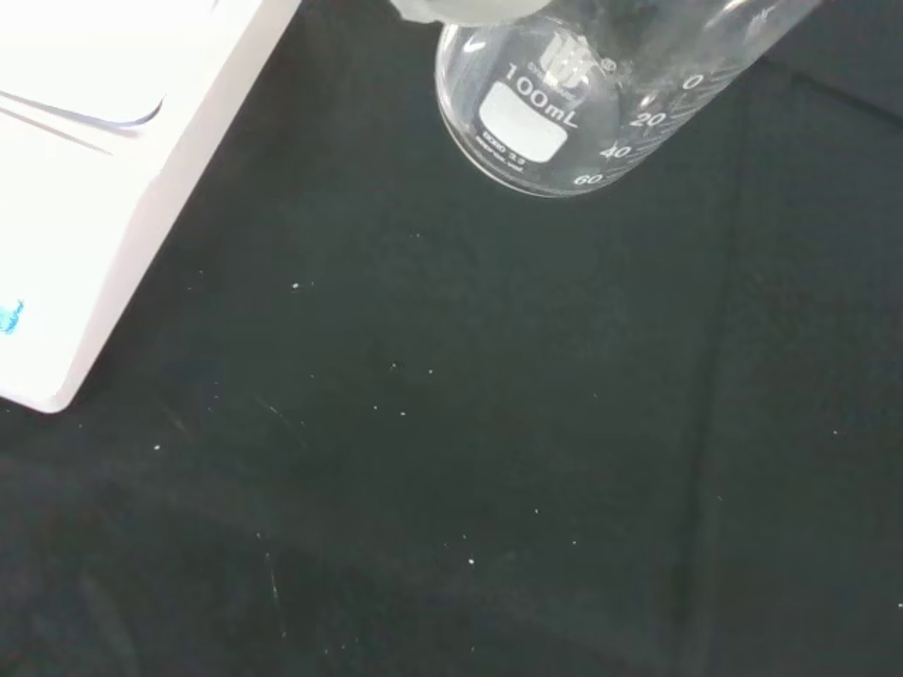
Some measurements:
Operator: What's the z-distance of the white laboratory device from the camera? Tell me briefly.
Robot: 294 mm.
